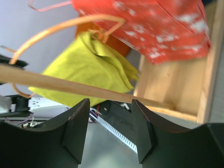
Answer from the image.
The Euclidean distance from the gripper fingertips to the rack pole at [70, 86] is 6.5 centimeters.
